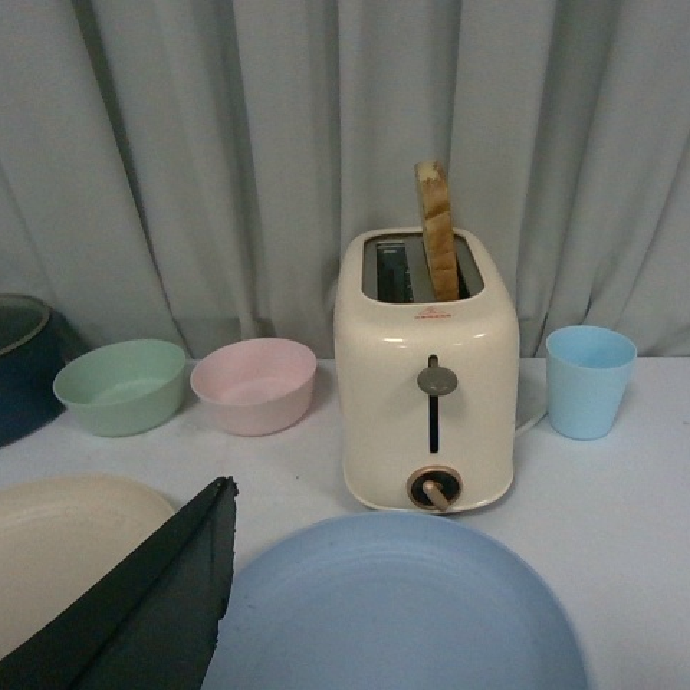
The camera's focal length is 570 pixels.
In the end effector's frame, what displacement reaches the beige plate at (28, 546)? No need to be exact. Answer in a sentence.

The move that takes the tool tip to the beige plate at (28, 546), in its own frame, is 28 cm to the left, 26 cm down and 21 cm forward.

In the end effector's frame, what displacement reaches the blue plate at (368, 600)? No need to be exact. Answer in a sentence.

The move that takes the tool tip to the blue plate at (368, 600), in its own frame, is 3 cm to the left, 25 cm down and 16 cm forward.

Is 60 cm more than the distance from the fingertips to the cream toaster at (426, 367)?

Yes.

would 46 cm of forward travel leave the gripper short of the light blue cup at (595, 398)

No.

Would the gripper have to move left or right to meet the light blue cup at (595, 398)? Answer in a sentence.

To line up with the light blue cup at (595, 398), the gripper must shift right.

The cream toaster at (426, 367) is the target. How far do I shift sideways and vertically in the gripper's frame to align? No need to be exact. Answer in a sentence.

Aligning the claw with the cream toaster at (426, 367) in the tool frame takes 1 cm to the right and 12 cm down.

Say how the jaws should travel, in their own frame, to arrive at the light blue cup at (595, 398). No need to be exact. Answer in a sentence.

The TCP reaches the light blue cup at (595, 398) after a tool-frame translation of 15 cm to the right, 20 cm down and 32 cm forward.

